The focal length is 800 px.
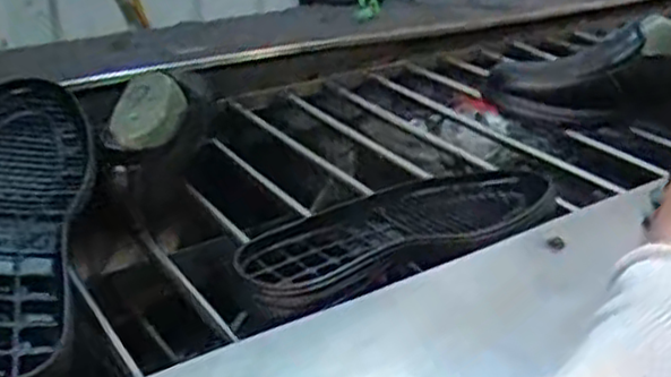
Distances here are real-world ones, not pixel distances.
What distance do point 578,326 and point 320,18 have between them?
0.844m

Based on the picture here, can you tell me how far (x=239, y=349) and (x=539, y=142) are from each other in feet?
2.414

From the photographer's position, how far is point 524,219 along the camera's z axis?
641 millimetres

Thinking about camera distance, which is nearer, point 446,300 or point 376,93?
point 446,300

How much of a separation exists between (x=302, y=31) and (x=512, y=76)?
0.440 m

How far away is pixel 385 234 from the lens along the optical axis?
24.78 inches

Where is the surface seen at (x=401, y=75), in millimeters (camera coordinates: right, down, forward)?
(94, -161, 1142)

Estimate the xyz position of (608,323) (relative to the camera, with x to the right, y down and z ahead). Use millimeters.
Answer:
(90, 44, 260)

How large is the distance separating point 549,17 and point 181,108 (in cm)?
77.7

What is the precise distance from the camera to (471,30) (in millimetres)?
1232

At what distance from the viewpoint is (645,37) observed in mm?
847

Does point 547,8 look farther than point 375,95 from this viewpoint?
Yes

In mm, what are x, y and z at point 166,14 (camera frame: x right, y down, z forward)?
(-268, -277, 1291)

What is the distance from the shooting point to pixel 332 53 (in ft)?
3.545

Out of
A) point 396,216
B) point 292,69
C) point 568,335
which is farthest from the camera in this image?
point 292,69

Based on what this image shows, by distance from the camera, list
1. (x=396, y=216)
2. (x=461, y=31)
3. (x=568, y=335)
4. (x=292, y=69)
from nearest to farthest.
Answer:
(x=568, y=335), (x=396, y=216), (x=292, y=69), (x=461, y=31)

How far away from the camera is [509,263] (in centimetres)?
56.0

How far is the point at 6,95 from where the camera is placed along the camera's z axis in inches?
25.34

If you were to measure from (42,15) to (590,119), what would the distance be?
2.411ft

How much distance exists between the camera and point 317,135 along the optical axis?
3.641 ft

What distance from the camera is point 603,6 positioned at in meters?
1.354

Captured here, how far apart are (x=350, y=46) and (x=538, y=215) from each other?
52.2cm

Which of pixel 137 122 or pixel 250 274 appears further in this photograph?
pixel 137 122
